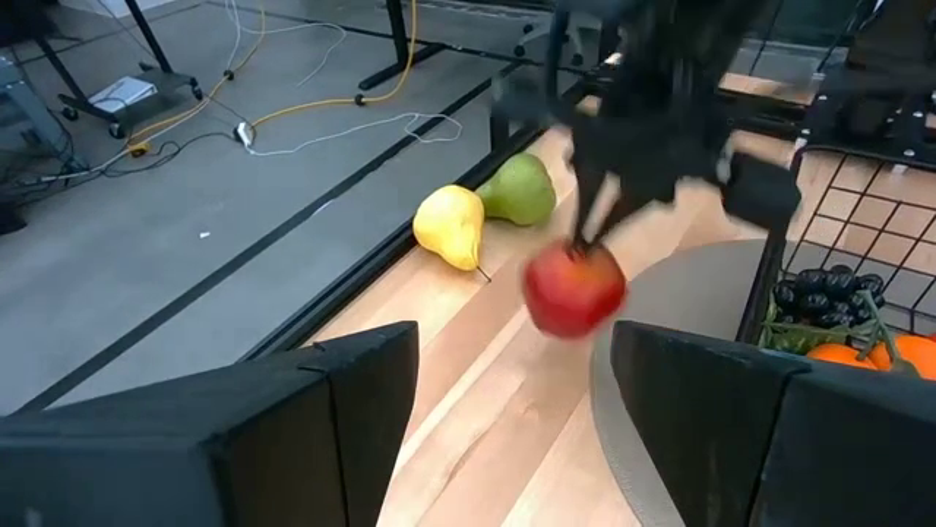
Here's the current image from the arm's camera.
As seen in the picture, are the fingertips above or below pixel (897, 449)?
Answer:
Above
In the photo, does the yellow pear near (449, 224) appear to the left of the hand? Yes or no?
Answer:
Yes
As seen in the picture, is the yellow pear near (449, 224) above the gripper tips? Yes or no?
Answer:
Yes
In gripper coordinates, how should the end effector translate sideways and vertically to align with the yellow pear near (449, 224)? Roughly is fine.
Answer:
Left 0.04 m; down 0.07 m
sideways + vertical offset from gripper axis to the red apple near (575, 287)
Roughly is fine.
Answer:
Right 0.06 m; down 0.07 m
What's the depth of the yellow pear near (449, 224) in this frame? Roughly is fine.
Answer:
~0.51 m
